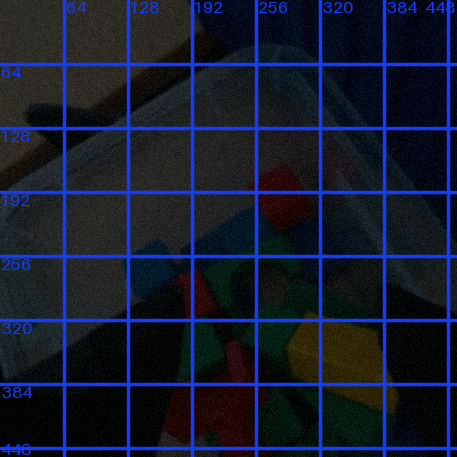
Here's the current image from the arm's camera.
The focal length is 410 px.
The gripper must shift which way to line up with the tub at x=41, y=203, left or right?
left
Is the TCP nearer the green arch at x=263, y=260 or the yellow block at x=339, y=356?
the yellow block
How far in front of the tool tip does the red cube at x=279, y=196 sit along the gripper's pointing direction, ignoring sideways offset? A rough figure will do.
166 mm
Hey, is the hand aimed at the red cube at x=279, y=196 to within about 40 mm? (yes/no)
yes
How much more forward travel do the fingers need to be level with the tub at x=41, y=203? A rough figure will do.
105 mm
